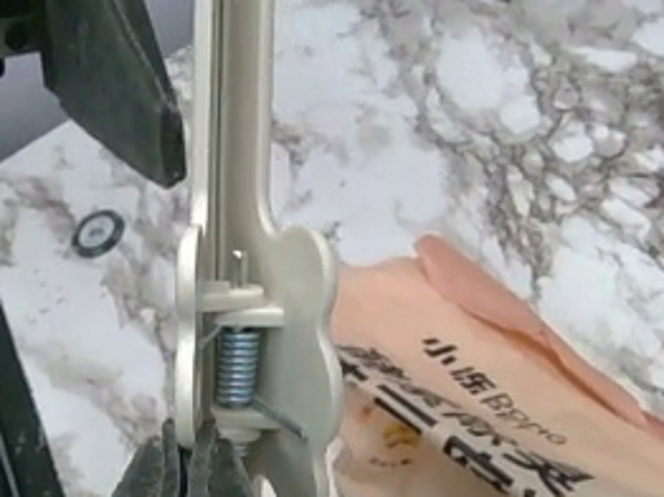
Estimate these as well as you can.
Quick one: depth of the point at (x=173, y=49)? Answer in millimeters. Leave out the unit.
814

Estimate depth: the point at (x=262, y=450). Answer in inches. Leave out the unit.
6.3

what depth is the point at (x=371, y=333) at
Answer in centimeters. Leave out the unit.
38.2

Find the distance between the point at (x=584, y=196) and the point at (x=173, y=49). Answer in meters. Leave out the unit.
0.381

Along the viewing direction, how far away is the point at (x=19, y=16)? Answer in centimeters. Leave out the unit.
23.3

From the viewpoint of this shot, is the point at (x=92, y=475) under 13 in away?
No

